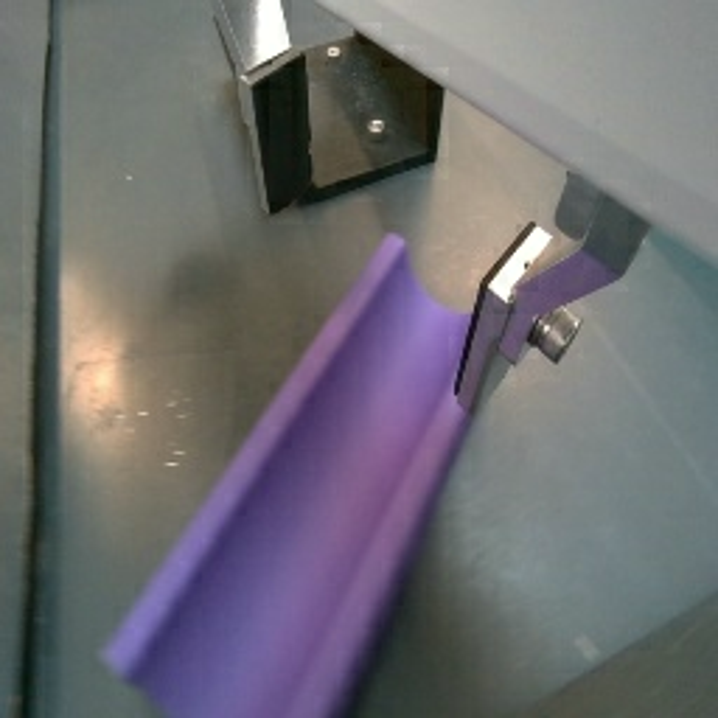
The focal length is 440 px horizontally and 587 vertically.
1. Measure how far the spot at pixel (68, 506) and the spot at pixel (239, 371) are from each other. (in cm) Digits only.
7.8
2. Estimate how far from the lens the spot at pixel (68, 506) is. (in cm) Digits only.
17.2
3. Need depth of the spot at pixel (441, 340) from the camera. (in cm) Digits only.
18.4
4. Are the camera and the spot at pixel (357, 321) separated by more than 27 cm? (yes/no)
no
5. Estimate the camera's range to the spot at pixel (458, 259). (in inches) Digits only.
9.0
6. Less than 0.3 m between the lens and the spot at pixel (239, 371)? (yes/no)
yes
